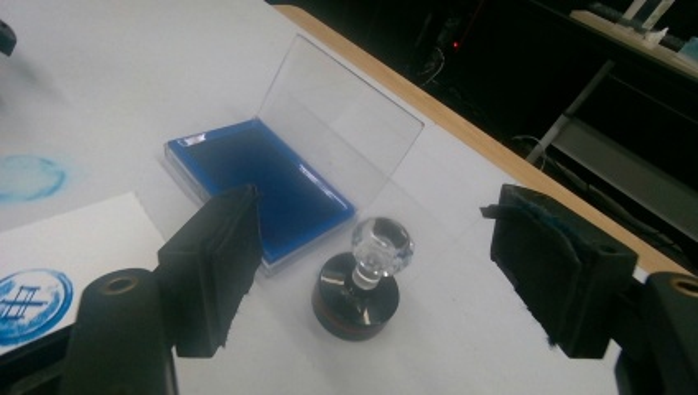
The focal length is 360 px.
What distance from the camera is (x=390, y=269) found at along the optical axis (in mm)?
189

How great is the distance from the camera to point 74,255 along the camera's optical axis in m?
0.209

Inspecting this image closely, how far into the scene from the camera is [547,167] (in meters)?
1.578

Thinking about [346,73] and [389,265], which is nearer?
[389,265]

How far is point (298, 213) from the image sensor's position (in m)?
0.260

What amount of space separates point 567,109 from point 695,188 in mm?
505

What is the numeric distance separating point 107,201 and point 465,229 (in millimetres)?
281

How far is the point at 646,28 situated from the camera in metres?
1.006

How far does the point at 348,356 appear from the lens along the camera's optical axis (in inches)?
8.36

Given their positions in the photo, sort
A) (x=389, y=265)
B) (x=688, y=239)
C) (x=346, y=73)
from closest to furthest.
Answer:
(x=389, y=265), (x=346, y=73), (x=688, y=239)

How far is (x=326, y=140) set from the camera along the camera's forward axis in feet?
1.001

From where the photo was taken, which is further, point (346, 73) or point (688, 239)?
point (688, 239)

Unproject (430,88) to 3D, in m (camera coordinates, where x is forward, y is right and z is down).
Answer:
(1.986, 0.462, -0.616)

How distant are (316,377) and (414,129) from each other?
0.564 feet

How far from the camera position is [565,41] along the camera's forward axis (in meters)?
1.414

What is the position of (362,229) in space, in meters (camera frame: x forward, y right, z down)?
(0.191, 0.008, 0.017)

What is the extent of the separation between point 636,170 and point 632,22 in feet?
1.975
